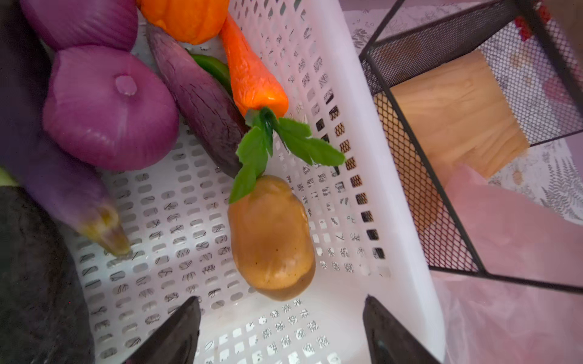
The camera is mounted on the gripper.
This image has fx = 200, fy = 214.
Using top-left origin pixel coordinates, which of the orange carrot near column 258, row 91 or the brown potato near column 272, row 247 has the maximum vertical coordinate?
The brown potato

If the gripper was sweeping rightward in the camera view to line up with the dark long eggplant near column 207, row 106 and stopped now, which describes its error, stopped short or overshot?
Overshot

